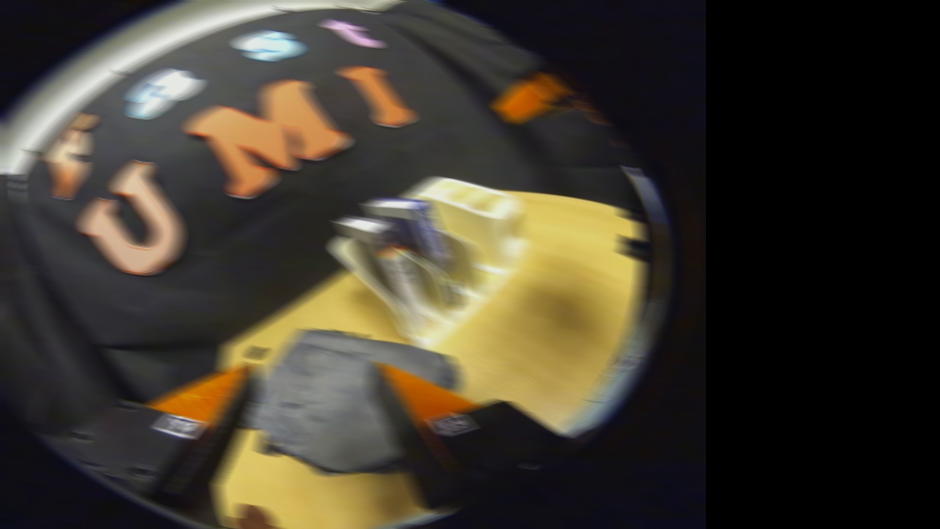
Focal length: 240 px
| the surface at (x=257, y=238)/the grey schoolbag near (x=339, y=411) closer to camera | The grey schoolbag near (x=339, y=411) |
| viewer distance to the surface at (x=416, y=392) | 0.104 meters |
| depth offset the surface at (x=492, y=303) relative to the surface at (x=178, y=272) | -0.118 meters |
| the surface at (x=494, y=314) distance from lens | 0.389 meters |
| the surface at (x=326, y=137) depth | 0.530 meters |
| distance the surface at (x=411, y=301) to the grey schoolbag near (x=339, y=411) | 0.250 meters |
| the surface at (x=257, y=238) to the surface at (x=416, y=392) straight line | 0.598 meters |
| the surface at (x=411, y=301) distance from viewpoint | 0.412 meters |
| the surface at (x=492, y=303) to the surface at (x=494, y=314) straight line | 0.030 meters |
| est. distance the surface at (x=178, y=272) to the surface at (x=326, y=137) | 0.594 meters |
